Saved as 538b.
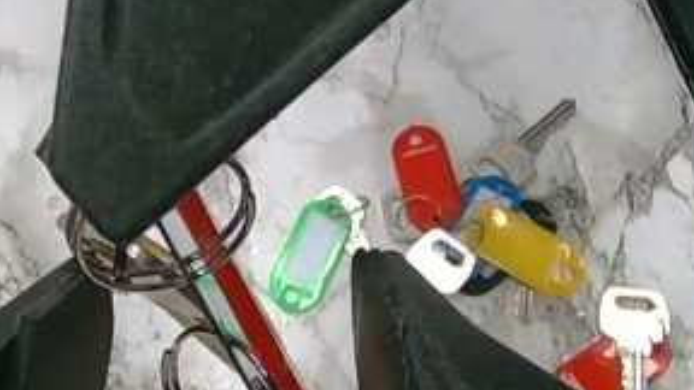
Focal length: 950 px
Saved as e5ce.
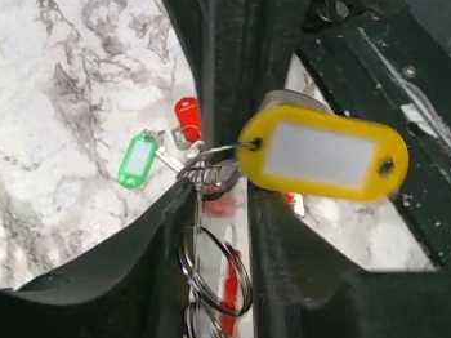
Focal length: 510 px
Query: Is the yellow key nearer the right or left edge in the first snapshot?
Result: Right
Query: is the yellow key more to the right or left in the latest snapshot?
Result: Right
